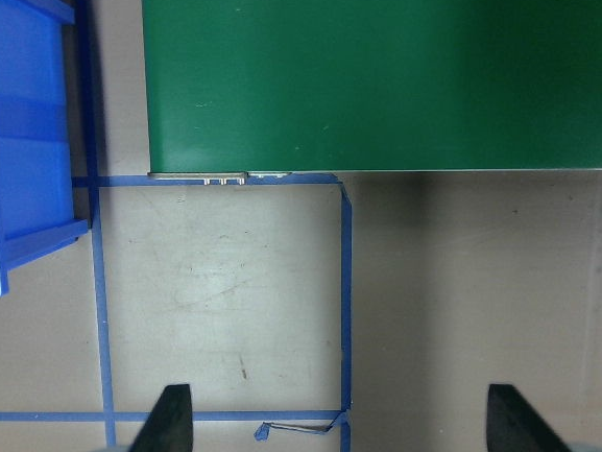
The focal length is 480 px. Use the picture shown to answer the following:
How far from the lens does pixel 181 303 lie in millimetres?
478

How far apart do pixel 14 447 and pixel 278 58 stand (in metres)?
0.472

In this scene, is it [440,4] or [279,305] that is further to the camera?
[279,305]

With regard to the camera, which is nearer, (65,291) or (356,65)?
(356,65)

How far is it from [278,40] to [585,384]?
44.6cm

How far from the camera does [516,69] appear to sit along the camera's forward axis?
0.376 metres

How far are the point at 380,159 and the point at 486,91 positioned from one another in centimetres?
9.9

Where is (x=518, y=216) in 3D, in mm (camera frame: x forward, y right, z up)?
(461, 208, 9)

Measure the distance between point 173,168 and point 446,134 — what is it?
219mm

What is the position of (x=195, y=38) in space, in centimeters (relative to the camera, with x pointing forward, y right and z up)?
(37.5, -8.2, 14.6)

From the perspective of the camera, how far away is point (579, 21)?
1.216 ft

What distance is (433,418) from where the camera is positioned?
49.3cm

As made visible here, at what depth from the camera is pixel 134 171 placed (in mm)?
459

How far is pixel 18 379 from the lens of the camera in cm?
49.2

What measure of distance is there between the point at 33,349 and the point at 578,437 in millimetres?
560

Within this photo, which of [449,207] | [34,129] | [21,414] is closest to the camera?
[34,129]

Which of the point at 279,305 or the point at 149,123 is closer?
the point at 149,123

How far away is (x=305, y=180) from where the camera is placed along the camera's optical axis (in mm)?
458

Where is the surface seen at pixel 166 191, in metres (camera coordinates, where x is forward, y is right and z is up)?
(0.462, -0.128, 0.033)

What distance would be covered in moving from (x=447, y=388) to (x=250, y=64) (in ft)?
1.190

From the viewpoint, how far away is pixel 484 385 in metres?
0.488

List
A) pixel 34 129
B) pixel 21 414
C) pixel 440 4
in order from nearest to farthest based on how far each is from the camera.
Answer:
pixel 440 4, pixel 34 129, pixel 21 414

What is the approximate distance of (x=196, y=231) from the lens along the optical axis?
0.467m
